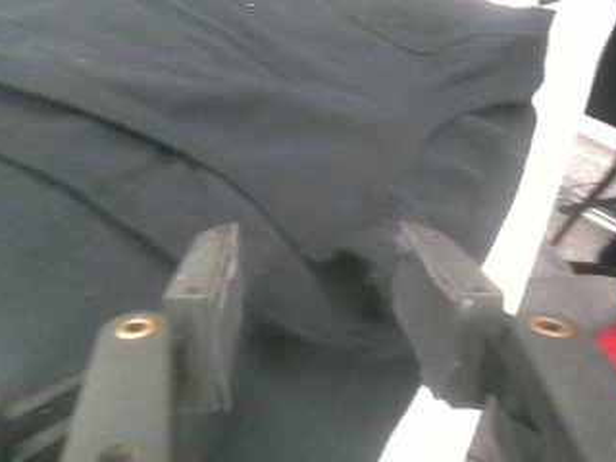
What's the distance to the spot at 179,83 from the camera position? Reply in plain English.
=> The camera is separated from the spot at 179,83 by 197 mm.
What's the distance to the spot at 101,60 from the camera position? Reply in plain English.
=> The camera is separated from the spot at 101,60 by 199 mm.
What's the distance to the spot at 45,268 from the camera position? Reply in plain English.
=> The camera is separated from the spot at 45,268 by 137 mm.
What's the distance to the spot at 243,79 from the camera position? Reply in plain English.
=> The camera is separated from the spot at 243,79 by 208 mm.
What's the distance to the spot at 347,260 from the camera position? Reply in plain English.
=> The camera is separated from the spot at 347,260 by 162 mm.
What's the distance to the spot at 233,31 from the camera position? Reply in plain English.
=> The camera is separated from the spot at 233,31 by 233 mm.
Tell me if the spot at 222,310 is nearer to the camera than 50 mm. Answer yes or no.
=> no
